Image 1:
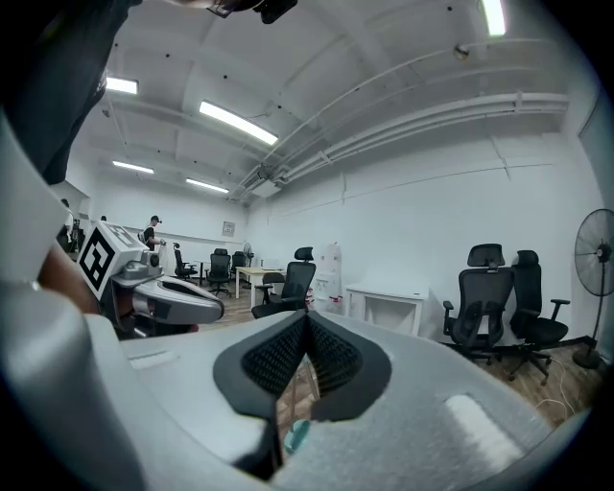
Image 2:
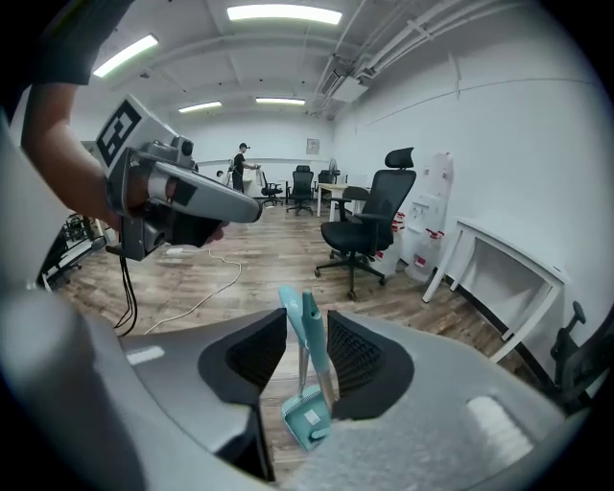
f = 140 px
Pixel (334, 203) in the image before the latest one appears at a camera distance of 2.5 metres.
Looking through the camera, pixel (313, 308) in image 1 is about 1.8 metres away.
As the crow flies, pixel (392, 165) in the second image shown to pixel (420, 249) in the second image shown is 0.8 metres.
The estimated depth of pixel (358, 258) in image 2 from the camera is 1.5 metres.
